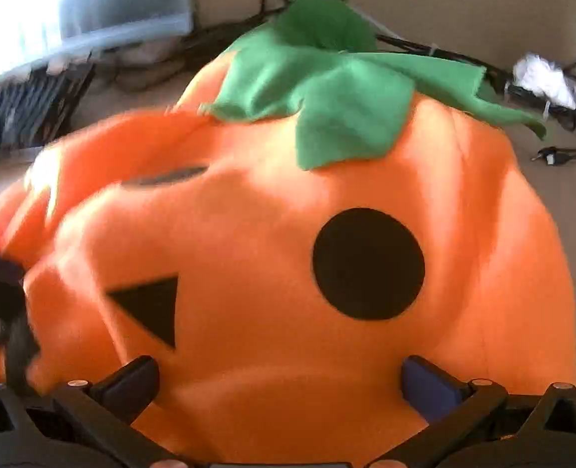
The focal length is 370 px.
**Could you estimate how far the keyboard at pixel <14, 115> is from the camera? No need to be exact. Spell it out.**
thirty-four centimetres

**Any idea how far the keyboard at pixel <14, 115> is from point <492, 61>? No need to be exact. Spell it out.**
fifty-eight centimetres

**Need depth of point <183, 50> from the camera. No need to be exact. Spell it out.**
forty-three centimetres

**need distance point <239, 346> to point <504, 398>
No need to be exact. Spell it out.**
nine centimetres

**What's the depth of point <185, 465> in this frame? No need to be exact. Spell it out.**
five centimetres

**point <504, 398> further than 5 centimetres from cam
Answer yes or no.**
yes

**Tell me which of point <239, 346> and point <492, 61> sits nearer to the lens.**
point <239, 346>

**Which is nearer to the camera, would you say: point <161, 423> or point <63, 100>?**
point <161, 423>

